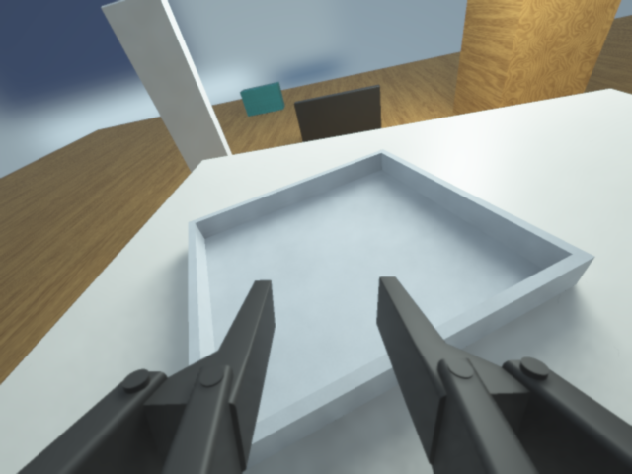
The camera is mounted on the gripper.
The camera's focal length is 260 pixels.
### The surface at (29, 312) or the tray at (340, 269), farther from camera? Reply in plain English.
Measured from the camera, the farther of the surface at (29, 312) and the tray at (340, 269) is the surface at (29, 312).

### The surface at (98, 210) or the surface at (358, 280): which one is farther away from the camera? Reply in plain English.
Looking at the surface at (98, 210) and the surface at (358, 280), the one further back is the surface at (98, 210).

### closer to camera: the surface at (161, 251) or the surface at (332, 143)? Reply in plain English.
Between the surface at (161, 251) and the surface at (332, 143), the lens is nearest to the surface at (161, 251).

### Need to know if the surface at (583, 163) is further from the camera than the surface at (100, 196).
No

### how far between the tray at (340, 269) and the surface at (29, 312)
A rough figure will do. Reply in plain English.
The straight-line distance between the tray at (340, 269) and the surface at (29, 312) is 173 centimeters.

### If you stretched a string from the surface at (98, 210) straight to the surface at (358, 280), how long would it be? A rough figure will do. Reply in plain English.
distance from the surface at (98, 210) to the surface at (358, 280) is roughly 245 centimeters

